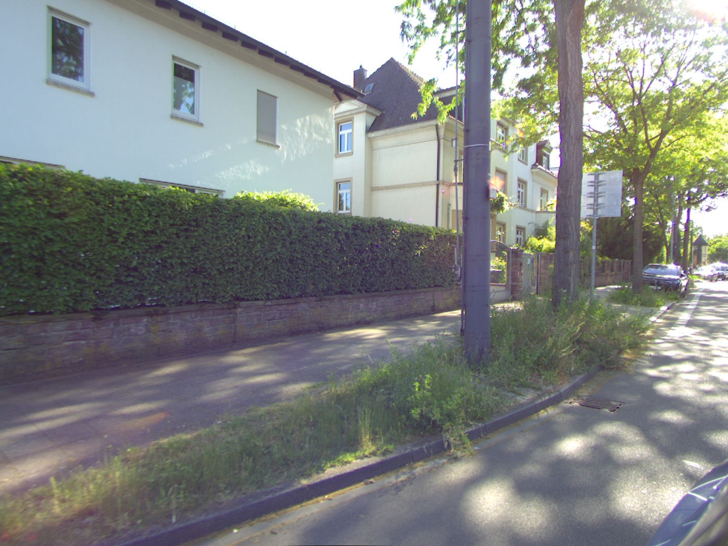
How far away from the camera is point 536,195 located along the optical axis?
3394 cm

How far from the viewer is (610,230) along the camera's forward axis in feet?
130

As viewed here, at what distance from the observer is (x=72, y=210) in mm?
4745

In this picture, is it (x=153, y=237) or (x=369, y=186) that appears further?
(x=369, y=186)

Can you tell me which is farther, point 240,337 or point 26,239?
point 240,337

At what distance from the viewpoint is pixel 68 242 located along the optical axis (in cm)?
472

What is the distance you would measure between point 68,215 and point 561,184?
8.66m

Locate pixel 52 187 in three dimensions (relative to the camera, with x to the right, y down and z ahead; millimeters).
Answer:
(-3341, -886, 4658)

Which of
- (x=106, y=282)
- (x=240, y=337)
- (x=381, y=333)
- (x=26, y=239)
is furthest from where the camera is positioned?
(x=381, y=333)

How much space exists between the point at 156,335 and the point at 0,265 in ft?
6.05

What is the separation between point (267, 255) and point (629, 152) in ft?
53.1

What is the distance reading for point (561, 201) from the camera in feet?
30.8

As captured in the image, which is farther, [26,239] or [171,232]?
[171,232]

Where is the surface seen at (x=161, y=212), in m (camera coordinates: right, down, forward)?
(-2.58, -0.74, 5.62)

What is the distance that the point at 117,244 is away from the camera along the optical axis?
5251mm

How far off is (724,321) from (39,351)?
51.0ft

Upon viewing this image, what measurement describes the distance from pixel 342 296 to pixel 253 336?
7.44 feet

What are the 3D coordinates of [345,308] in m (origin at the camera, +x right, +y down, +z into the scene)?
(-0.38, 0.67, 8.76)

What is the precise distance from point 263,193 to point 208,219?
230 inches

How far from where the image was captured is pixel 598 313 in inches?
338

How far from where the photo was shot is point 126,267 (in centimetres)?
556

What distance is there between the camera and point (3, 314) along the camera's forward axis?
448 cm

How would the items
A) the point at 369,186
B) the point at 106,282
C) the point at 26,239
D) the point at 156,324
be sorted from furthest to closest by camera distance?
the point at 369,186, the point at 156,324, the point at 106,282, the point at 26,239
